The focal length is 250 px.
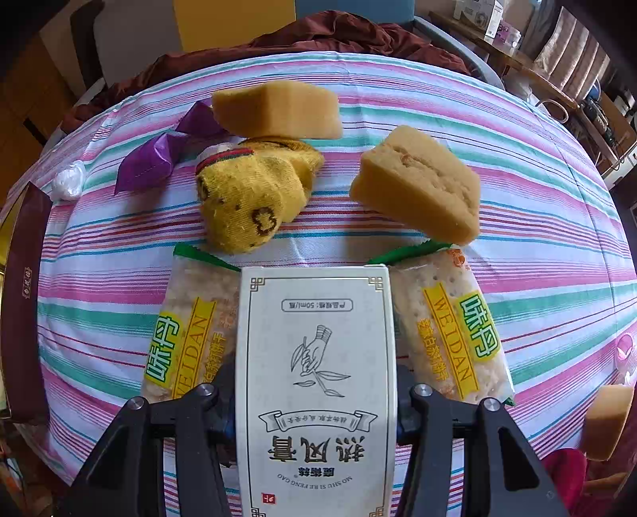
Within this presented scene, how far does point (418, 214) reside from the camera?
110 millimetres

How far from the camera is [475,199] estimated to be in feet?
0.35

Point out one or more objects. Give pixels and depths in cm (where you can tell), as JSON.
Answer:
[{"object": "yellow sock", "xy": [251, 199], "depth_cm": 9.9}, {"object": "white ointment box", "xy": [315, 370], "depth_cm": 7.4}, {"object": "white ball", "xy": [70, 179]}, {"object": "purple wrapper", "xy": [159, 159], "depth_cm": 12.7}]

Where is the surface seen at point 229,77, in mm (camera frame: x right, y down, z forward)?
(-99, -236, 204)

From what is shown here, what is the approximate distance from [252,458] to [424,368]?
0.273ft

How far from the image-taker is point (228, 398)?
0.07 m

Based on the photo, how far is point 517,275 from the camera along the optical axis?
12.9 cm

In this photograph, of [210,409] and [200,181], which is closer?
[210,409]

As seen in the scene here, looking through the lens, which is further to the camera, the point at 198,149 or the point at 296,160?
the point at 198,149

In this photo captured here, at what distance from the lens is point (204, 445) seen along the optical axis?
5.1 cm

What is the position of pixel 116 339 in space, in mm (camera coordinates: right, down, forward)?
(-130, 41, 119)

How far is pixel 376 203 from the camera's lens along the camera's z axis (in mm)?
121

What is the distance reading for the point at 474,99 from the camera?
19.5cm

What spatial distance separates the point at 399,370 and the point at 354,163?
0.14 metres

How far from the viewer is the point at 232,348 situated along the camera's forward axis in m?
0.10

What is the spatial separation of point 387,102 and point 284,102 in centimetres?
13.9

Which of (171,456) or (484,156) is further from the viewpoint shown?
(484,156)

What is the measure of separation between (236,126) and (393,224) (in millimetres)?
111
